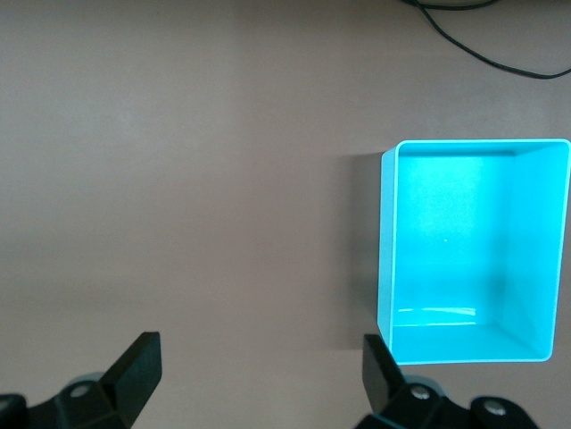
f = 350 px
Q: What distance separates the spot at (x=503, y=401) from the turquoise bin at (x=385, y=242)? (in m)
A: Close to 0.434 m.
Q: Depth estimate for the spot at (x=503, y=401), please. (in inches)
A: Close to 3.8 in.
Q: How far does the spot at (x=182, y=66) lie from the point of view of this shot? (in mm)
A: It's 534 mm away.
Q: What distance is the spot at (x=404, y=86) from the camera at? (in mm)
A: The depth is 541 mm.
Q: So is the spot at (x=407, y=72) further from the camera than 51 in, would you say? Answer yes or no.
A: no
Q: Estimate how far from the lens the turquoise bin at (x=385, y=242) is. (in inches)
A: The camera is 20.5 in from the turquoise bin at (x=385, y=242).
